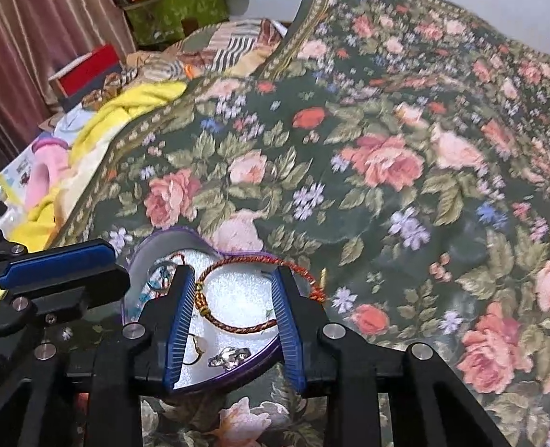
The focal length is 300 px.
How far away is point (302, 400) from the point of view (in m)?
0.14

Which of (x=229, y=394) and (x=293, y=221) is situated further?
(x=293, y=221)

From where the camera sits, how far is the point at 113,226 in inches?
8.54

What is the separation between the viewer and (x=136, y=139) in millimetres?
285

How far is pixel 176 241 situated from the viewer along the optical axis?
0.573 feet

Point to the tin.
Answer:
[147,255]

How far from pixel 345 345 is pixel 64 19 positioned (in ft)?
6.21

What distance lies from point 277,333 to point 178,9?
154.4 cm

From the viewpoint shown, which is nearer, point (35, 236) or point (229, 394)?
point (229, 394)

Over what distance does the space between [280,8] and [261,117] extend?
149.2cm

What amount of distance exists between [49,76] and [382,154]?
1.76m

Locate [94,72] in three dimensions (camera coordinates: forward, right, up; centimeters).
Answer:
(86.8, -67.0, 57.6)

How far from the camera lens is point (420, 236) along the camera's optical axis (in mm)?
175

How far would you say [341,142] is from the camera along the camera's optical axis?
221 millimetres

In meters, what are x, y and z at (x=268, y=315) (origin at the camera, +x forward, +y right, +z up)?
(0.148, -0.002, -0.047)

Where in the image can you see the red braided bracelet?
(220,317)

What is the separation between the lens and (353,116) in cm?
23.5

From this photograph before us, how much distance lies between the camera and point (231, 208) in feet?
0.70

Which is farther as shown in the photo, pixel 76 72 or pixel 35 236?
pixel 76 72
